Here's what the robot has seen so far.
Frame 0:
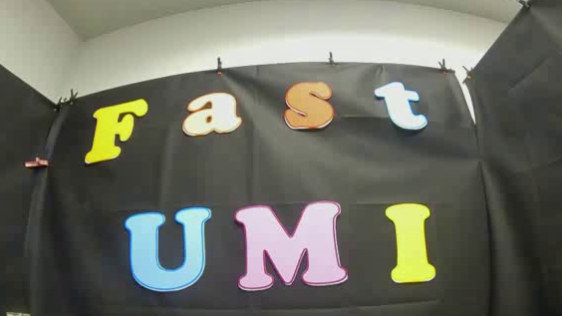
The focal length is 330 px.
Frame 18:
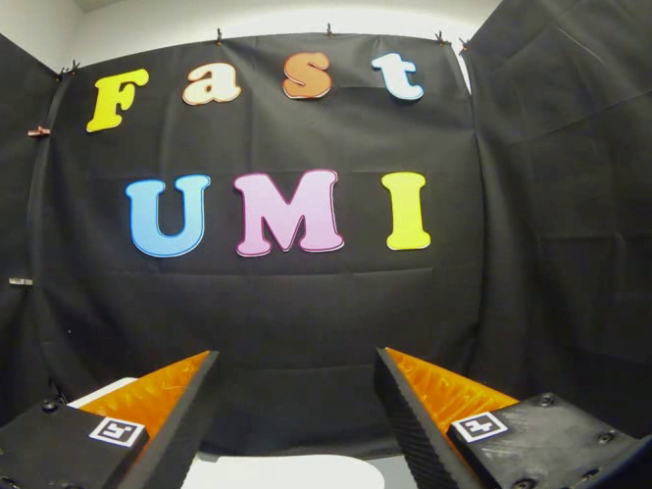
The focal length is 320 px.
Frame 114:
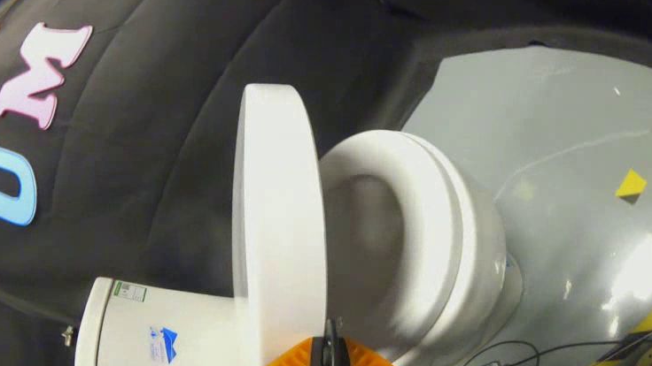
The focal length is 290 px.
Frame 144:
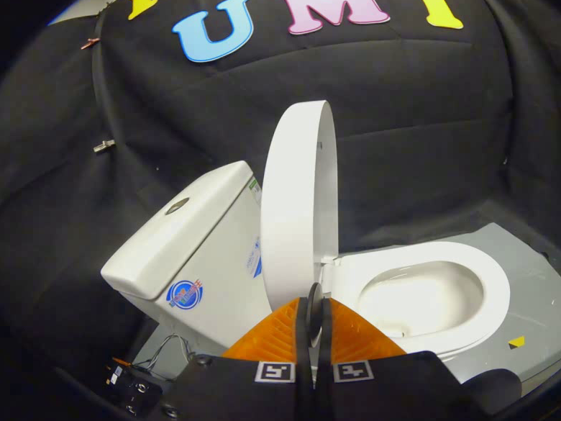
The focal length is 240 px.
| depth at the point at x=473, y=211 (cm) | 88.5 |
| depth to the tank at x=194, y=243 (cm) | 31.5 |
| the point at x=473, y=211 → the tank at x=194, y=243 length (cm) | 121.3 |
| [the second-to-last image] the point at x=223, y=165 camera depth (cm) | 85.2 |
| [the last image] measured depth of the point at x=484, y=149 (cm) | 69.2 |
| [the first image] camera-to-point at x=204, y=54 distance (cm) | 188.5 |
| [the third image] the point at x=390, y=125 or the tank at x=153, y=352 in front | tank at x=153, y=352 |
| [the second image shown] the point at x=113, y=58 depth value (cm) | 125.0 |
